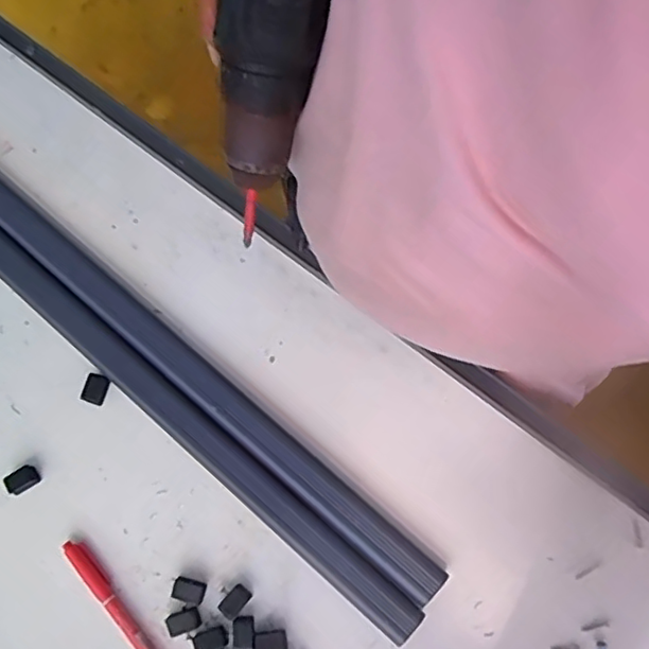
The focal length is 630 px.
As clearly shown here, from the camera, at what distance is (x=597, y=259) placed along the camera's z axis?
26.6 centimetres

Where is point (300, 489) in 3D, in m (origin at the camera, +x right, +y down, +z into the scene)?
(-0.018, 0.124, 0.467)

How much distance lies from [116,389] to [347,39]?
292mm

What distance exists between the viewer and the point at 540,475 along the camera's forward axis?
45.8cm

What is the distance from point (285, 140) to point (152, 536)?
285mm

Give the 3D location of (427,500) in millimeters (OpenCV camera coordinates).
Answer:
(75, 128, 457)

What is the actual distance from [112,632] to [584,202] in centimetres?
40.1

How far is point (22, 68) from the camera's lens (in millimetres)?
551

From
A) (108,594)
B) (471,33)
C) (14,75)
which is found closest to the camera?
(471,33)

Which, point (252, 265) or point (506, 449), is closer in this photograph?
point (506, 449)

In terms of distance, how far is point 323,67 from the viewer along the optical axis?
0.337 meters

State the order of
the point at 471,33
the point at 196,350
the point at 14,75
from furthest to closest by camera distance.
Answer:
1. the point at 14,75
2. the point at 196,350
3. the point at 471,33

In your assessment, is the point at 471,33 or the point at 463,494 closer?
the point at 471,33

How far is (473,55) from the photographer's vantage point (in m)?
0.263

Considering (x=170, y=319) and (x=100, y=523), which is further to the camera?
(x=170, y=319)

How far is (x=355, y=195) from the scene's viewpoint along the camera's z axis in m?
0.351

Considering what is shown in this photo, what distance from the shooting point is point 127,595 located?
424mm

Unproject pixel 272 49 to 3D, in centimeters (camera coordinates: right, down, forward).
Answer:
(-2.6, -13.4, 32.3)

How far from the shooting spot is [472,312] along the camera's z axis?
1.248 ft

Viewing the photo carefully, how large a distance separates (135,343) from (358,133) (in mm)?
252

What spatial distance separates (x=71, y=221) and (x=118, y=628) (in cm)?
31.4

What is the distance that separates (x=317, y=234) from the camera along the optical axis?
1.347ft

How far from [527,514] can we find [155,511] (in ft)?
0.880
